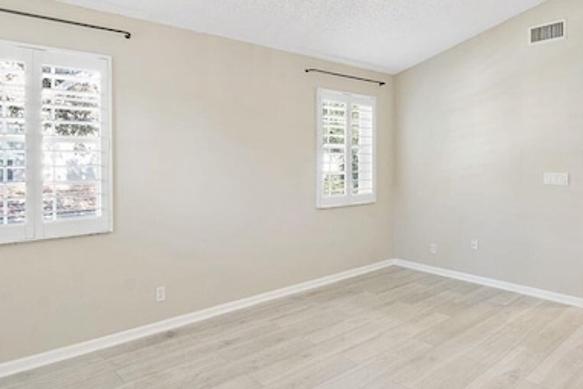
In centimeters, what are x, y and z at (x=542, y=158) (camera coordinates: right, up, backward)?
(263, 38, -413)

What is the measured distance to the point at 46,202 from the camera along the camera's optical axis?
10.3 ft

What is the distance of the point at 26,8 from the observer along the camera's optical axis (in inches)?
118

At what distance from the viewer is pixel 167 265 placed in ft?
12.3

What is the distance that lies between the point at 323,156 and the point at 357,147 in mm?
614

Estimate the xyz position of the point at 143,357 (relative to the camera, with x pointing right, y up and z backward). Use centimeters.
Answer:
(-107, -118, -329)

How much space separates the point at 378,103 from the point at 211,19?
2.63 m

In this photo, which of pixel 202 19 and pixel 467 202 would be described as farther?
pixel 467 202

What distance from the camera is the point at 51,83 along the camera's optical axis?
3085 mm

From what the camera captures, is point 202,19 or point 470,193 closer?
point 202,19

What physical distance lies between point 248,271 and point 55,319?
1658 mm

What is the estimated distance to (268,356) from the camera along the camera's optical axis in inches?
127

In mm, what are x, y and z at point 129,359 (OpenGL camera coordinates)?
(-1164, -1185, -3269)

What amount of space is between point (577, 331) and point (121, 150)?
4048 mm

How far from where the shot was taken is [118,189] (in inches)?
136

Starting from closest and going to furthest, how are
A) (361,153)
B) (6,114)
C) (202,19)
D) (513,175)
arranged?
(6,114)
(202,19)
(513,175)
(361,153)

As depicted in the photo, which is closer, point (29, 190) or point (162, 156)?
point (29, 190)

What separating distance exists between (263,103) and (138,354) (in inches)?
97.8

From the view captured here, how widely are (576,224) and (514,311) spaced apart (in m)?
1.05

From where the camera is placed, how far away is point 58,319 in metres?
3.27

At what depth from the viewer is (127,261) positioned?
11.6ft

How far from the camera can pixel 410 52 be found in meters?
4.87

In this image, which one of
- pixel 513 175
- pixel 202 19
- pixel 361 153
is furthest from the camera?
pixel 361 153
